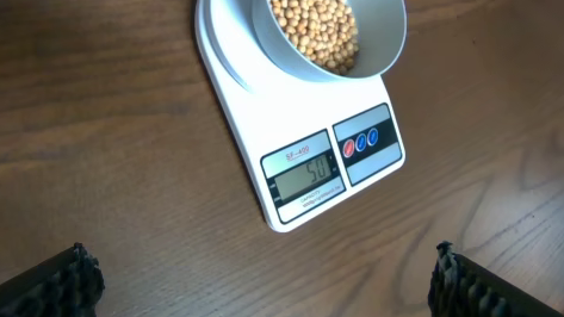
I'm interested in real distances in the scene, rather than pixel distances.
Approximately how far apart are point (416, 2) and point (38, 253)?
1.406 feet

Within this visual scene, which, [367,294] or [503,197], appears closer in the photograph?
[367,294]

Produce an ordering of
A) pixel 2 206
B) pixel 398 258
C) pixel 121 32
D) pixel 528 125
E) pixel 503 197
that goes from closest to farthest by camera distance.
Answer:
1. pixel 2 206
2. pixel 121 32
3. pixel 398 258
4. pixel 503 197
5. pixel 528 125

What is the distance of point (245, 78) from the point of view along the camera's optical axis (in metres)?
0.281

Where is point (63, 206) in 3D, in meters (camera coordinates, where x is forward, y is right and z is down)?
(0.246, -0.141, 0.031)

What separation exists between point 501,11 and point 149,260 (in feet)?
1.706

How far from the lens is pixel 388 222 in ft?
1.211

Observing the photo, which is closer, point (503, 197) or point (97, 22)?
point (97, 22)

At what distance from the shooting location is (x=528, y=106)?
1.651ft

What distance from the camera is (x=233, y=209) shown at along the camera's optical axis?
0.299m

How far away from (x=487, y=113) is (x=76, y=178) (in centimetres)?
43.6

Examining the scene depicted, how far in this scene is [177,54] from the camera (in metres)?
0.294

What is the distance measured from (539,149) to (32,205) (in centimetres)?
55.2

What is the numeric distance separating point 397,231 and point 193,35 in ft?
0.837

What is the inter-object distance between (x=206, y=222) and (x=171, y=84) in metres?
0.107

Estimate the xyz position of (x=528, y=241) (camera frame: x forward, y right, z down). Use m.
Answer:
(0.463, 0.287, 0.096)

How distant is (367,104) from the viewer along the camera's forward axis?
346 millimetres

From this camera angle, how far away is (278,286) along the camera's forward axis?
0.309m

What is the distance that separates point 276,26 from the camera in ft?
0.798

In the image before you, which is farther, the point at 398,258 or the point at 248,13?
the point at 398,258

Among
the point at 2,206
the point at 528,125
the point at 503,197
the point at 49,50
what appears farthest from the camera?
the point at 528,125

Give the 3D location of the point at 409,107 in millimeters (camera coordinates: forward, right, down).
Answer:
(402, 131, -53)

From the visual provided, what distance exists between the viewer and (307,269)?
1.058ft
